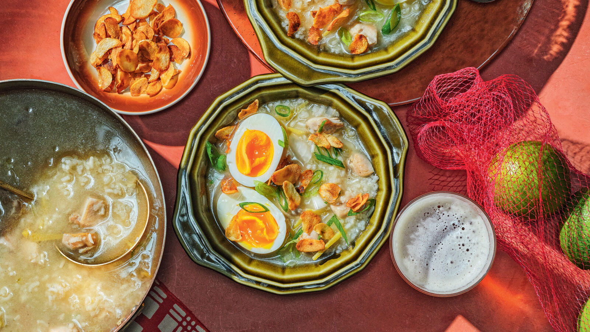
The distance of the soft-boiled egg half near [255, 149] from the chicken chunk near [327, 125] is about 0.06 meters.
The green ceramic bowl near [259, 269] lies at roughly 0.28 meters from the camera.
The distance from the camera to the chicken chunk near [327, 125] is 0.28 meters.
A straight line from the green lime near [530, 179] to the green ceramic bowl near [259, 269] would be 0.20 meters long.
In camera coordinates, the soft-boiled egg half near [255, 149] has a depth of 0.28 meters.
From the viewpoint of this photo, the green lime near [530, 179] is 0.26 meters away.
Straight-line distance, the spot at pixel [464, 21] to the gold spoon near [112, 260]: 0.32 meters.
The gold spoon near [112, 260] has a depth from the camera of 0.27 meters.
